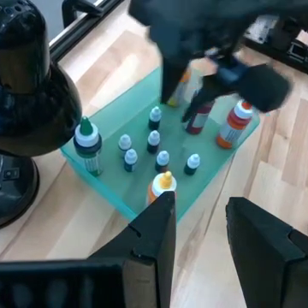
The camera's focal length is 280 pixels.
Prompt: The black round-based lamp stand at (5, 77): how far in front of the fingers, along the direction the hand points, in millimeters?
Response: 160

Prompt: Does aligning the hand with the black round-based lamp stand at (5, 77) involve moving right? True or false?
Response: false

